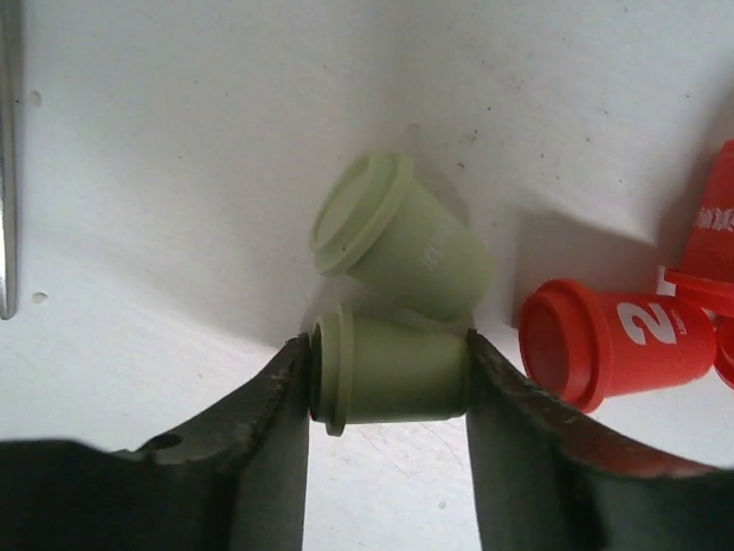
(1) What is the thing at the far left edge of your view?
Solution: It is a thin, shiny metal object, only partly in view.
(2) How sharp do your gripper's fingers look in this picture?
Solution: Blurry and out of focus.
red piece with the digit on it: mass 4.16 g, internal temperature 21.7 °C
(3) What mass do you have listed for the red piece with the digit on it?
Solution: Its listed mass is 4.16 g.
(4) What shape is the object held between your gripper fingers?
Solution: It is shaped like a small tapered cup with a rim near its wider end.
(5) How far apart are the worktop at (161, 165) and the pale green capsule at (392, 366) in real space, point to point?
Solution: 8.7 centimetres.
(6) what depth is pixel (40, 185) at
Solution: 13.5 centimetres.
